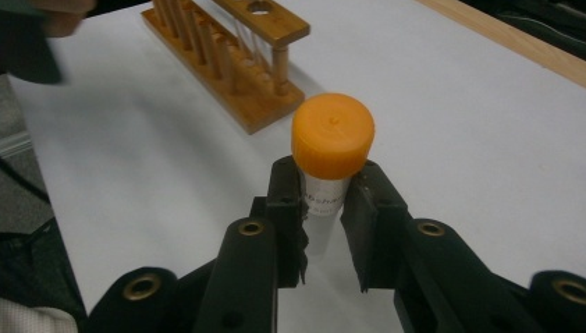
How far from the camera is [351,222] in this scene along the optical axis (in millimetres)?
91

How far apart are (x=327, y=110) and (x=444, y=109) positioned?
0.286 m

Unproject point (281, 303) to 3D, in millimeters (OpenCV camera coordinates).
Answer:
(-7, 90, 199)

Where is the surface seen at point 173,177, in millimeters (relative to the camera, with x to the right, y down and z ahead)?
(-100, 9, 252)

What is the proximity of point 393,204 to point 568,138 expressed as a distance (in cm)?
32.3

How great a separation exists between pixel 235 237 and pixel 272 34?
0.198m

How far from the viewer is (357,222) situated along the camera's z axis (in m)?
0.087

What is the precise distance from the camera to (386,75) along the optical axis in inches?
13.26

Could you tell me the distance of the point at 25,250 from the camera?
0.293 metres

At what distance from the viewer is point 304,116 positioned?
6.7 centimetres

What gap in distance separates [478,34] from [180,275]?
1.449ft

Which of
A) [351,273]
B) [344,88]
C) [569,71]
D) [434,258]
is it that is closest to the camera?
[434,258]

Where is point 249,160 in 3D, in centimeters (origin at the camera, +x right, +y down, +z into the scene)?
(-3.8, -0.5, 26.4)

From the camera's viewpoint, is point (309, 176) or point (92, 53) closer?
point (309, 176)

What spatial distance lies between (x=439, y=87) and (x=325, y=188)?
0.998 ft

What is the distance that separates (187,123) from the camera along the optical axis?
28.8 cm

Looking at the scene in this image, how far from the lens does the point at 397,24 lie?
0.399m

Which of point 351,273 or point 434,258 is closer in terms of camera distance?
point 434,258

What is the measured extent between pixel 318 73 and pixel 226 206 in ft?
0.609

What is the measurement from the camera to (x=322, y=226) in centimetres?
10.9

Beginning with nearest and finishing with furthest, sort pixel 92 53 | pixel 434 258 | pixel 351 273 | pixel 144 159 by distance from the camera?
pixel 434 258 < pixel 351 273 < pixel 144 159 < pixel 92 53

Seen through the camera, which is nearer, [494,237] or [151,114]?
[494,237]

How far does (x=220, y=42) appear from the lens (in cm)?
25.0
